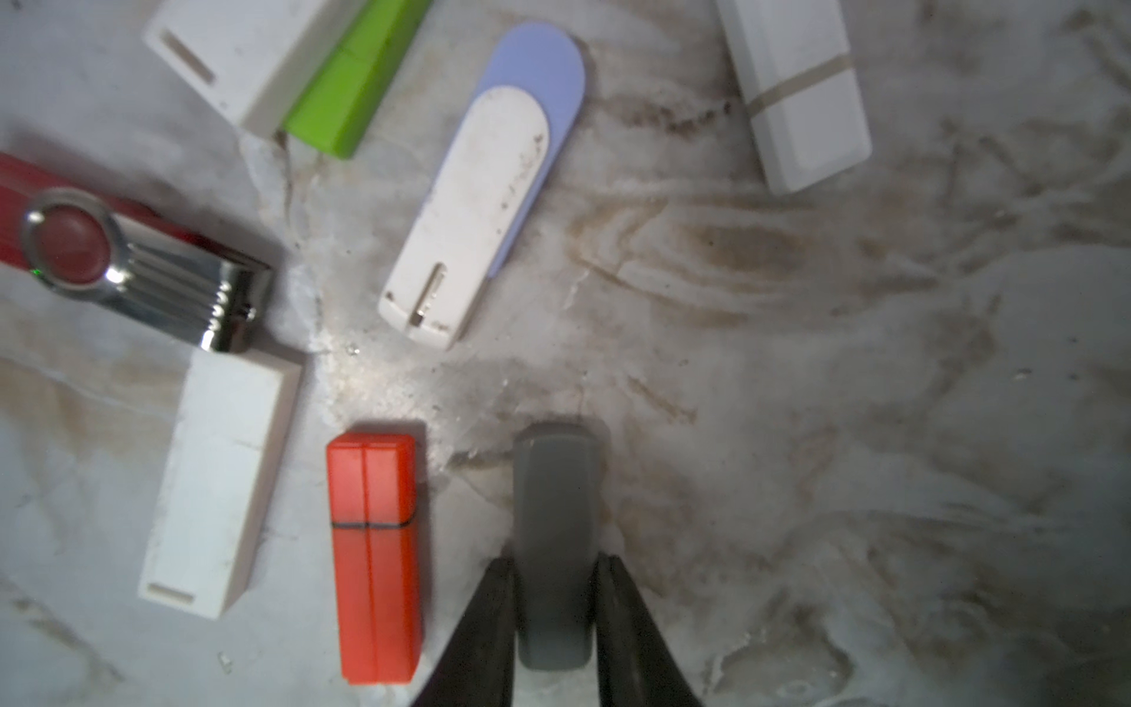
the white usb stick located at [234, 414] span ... 5.6cm
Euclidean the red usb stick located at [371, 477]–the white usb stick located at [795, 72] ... 11.0cm
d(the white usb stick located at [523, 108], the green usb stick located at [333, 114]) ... 3.4cm
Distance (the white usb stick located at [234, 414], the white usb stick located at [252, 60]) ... 6.0cm
